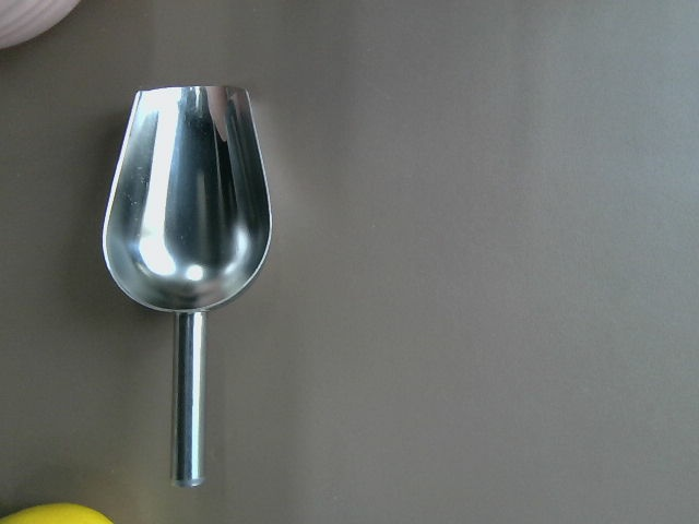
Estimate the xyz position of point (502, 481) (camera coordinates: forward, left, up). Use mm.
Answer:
(327, -98, -144)

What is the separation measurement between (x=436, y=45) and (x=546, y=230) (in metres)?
0.139

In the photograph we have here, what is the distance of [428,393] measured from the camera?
12.89 inches

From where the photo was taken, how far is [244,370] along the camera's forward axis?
0.330m

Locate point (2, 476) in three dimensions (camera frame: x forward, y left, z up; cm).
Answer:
(33.3, 23.1, -14.4)

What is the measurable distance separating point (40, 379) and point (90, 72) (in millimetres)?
205

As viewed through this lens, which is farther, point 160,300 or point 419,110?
point 419,110

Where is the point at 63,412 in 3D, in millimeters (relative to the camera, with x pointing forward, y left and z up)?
(332, 189, -100)

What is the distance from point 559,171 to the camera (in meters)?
0.325

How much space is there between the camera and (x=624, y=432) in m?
0.325

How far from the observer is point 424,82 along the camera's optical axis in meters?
0.326

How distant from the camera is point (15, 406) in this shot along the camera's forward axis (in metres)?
0.333

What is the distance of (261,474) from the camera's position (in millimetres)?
330

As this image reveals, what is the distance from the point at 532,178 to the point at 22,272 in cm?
33.9

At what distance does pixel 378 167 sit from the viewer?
327 millimetres

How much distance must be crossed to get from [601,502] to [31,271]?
0.402 meters

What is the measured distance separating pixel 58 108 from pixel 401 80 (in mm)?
226

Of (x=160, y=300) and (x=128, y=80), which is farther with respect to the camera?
(x=128, y=80)

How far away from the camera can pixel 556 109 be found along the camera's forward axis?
0.324 meters

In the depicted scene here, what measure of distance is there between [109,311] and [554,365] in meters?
0.291
